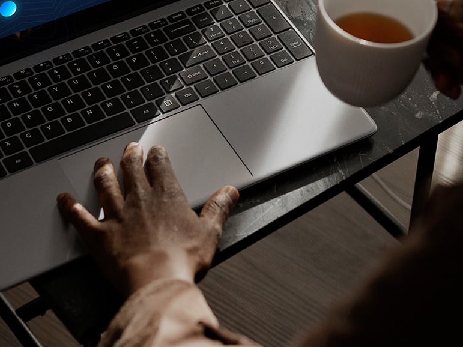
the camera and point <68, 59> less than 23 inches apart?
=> no
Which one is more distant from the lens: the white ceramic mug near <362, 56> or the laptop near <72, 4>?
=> the laptop
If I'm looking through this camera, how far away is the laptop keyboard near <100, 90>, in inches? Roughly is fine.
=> approx. 45 inches
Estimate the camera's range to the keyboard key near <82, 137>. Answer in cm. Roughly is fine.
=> approx. 112 centimeters
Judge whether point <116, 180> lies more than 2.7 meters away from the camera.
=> no
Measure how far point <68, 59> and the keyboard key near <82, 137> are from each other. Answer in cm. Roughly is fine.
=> approx. 8 centimeters
